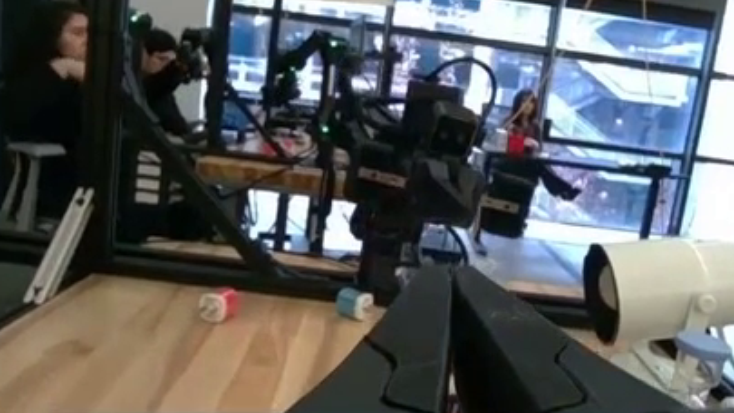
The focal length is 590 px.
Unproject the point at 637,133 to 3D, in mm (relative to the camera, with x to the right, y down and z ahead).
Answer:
(2057, -558, 4354)

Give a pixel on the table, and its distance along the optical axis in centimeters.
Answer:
(173, 350), 58.5 centimeters

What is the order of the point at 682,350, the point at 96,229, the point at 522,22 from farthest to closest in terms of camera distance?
the point at 522,22 → the point at 96,229 → the point at 682,350

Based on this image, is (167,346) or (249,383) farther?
(167,346)

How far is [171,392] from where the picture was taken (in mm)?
511

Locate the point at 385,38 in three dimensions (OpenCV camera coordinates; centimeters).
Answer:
(13.8, -121.6, 426.6)

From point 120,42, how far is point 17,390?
1.336 feet

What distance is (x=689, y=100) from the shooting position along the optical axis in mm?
4284

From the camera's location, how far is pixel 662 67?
425.9 cm

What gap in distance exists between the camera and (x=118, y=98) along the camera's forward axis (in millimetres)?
721

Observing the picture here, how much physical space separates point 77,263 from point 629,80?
14.323 feet

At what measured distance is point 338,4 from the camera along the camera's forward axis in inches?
167.38

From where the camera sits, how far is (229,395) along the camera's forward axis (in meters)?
0.514

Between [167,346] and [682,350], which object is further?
[167,346]

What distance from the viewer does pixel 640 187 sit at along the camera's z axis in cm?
437.0

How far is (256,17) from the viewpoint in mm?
3644

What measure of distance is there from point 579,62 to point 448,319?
462.2 cm

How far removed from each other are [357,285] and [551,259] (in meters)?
3.266
